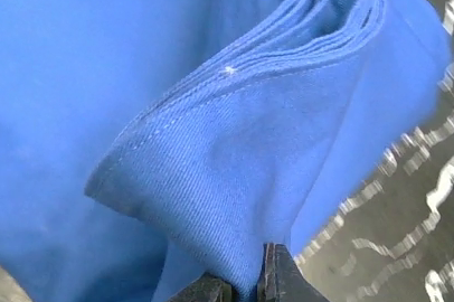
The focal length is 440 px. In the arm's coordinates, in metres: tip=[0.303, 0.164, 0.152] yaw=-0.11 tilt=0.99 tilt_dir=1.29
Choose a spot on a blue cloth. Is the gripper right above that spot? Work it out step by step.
Blue cloth: pixel (216, 81)
Going straight down, the gripper lands at: (203, 246)
Gap right in the picture: about -0.016 m (measured parallel to the ground, though from here the point appears right of the landing spot)
Gap up in the picture: about 0.050 m
Picture right, in the arm's axes = (cos(yaw), sin(yaw)) = (cos(-0.11), sin(-0.11)) = (0.994, -0.110)
Picture up, in the arm's axes = (-sin(yaw), cos(yaw)) = (0.110, 0.994)
Move = gap right * picture right + gap up * picture up = -0.016 * (0.994, -0.110) + 0.050 * (0.110, 0.994) = (-0.010, 0.051) m
Target = tip + move = (0.303, 0.164) + (-0.010, 0.051) = (0.293, 0.215) m
Distance to move = sqrt((-0.010)^2 + 0.051^2) = 0.052 m
Lined up (within 0.02 m)? 0.052 >= 0.02, so no
